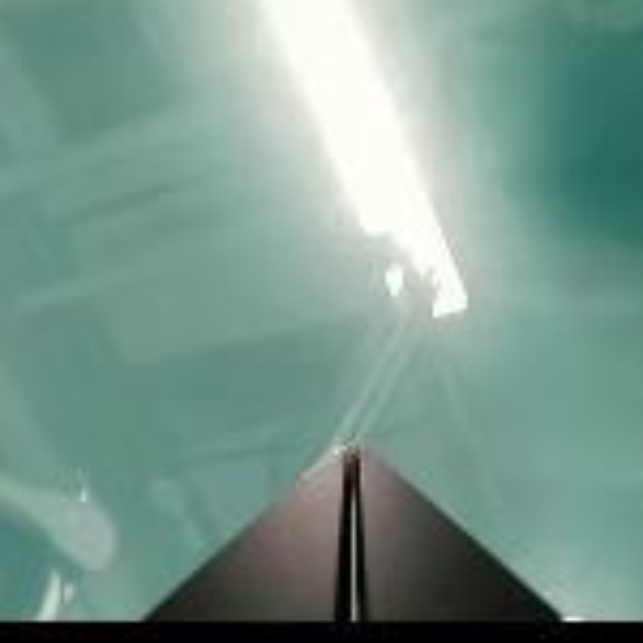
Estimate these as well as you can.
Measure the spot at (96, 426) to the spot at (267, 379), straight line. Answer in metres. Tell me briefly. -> Close to 0.057 m.
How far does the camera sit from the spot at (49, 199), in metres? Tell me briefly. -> It's about 0.240 m away.
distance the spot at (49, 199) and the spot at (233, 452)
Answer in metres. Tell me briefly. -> Best guess: 0.082 m.
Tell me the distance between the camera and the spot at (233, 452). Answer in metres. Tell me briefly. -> Estimated at 0.265 m.
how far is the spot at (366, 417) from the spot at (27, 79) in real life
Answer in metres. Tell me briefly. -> The distance is about 0.115 m.
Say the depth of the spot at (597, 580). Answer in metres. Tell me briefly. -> 0.252 m, roughly.
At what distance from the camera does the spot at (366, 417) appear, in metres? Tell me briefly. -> It's about 0.247 m away.
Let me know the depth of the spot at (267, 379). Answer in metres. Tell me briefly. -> Roughly 0.249 m.
